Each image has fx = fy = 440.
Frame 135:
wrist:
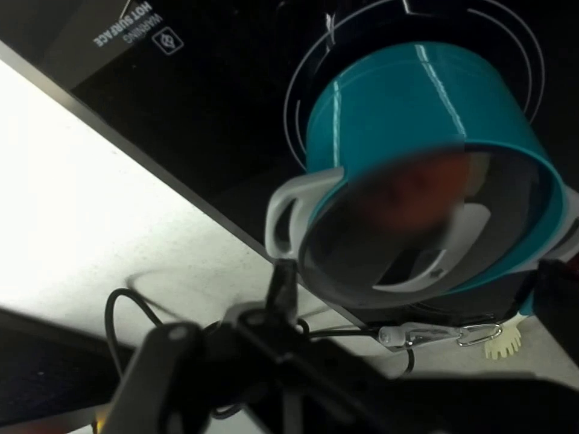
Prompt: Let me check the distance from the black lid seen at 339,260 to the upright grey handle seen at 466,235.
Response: 5.7 cm

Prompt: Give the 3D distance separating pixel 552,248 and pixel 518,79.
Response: 9.1 cm

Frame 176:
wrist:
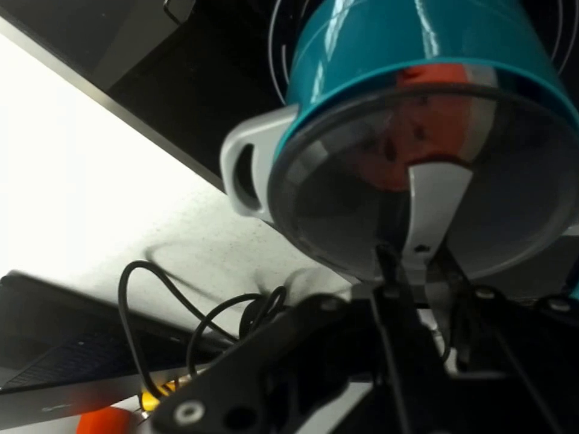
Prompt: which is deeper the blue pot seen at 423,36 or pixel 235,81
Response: pixel 235,81

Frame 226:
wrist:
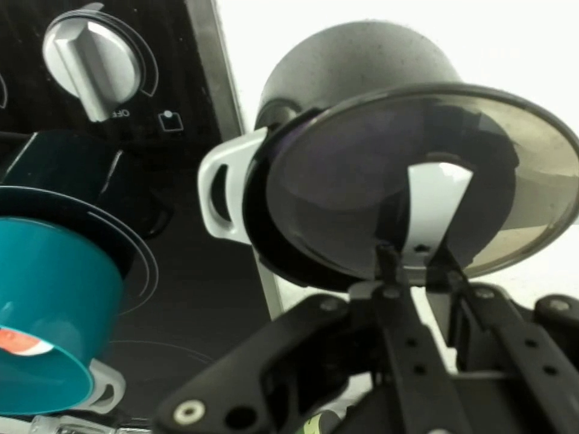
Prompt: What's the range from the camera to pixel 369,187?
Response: 14.7 cm

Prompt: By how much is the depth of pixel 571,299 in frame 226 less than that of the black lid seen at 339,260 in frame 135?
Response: 8.3 cm

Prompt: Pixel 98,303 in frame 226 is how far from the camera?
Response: 28.8 cm

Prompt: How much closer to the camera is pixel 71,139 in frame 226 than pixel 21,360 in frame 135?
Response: 23.0 cm

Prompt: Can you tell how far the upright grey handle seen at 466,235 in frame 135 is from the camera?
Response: 19.1 cm

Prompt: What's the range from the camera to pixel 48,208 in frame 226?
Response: 29.1 cm

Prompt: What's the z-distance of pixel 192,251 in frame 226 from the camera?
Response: 32.0 cm

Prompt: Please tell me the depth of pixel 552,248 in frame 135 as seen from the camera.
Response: 20.5 cm

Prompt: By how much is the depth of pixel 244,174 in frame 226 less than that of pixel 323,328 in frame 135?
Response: 29.1 cm

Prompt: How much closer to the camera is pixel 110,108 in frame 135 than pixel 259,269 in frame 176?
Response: 15.7 cm

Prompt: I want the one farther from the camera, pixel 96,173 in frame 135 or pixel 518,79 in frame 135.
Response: pixel 96,173 in frame 135

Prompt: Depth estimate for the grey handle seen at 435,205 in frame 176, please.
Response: 14.1 cm

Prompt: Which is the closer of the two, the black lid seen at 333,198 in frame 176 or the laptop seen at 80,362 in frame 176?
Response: the black lid

